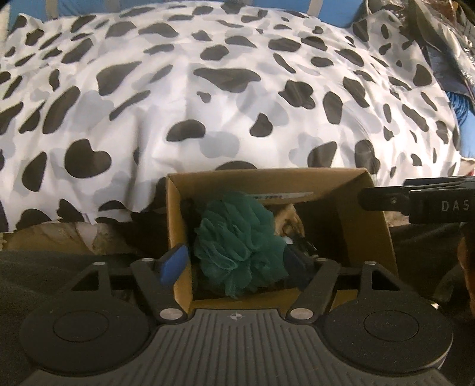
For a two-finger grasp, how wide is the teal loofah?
Around 3.6in
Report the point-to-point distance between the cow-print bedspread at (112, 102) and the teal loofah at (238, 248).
Around 10.2in
